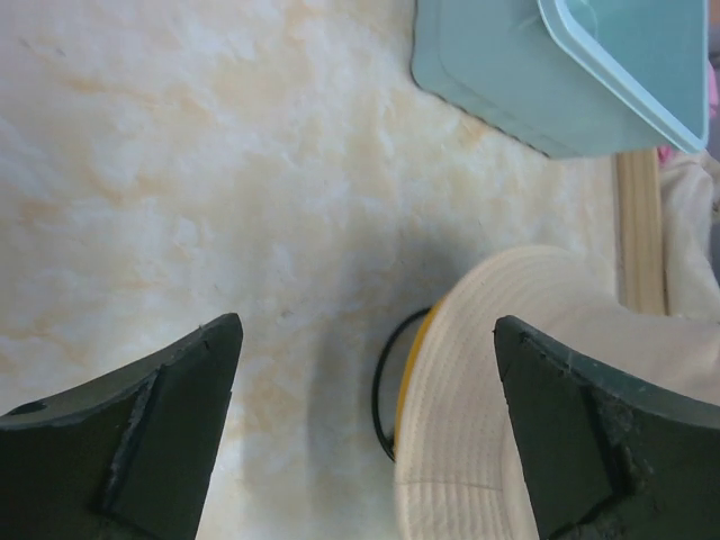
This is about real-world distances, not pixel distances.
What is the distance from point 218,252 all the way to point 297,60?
0.495 feet

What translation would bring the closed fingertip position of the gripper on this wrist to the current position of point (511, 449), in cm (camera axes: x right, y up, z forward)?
(7.0, -6.8, 6.4)

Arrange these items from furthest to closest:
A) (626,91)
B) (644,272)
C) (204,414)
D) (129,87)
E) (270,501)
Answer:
(644,272), (626,91), (270,501), (129,87), (204,414)

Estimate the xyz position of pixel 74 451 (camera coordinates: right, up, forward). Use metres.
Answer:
(-0.045, -0.028, 0.067)

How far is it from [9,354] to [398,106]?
1.030 feet

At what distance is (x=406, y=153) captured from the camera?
375 mm

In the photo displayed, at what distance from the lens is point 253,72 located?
29.3cm

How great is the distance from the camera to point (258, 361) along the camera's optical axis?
288 millimetres

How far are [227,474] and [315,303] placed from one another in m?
0.123

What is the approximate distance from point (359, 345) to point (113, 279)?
174mm

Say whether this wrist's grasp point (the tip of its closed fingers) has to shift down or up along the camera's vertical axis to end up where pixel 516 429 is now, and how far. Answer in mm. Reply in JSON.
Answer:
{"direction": "down", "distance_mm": 27}

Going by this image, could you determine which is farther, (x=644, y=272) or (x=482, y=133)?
(x=644, y=272)

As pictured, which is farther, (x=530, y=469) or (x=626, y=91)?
(x=626, y=91)

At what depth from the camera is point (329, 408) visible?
319mm

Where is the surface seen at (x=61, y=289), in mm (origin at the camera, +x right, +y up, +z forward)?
(-157, -10, 224)

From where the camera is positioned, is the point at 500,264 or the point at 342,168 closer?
the point at 500,264

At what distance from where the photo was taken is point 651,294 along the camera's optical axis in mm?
588

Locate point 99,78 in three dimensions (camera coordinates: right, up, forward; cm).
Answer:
(-14.6, 10.6, 23.8)

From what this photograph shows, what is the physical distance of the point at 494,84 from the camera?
14.32 inches

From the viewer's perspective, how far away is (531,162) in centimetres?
49.3

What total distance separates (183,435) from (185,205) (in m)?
0.188

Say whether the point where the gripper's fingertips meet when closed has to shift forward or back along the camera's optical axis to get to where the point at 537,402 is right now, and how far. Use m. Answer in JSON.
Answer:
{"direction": "back", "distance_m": 0.036}

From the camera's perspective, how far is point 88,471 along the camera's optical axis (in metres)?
0.070

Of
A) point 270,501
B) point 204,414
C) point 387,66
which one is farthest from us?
point 387,66

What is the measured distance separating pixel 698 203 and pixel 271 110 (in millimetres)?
608

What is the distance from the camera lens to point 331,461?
0.318 metres

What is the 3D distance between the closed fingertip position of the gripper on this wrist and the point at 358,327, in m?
0.190
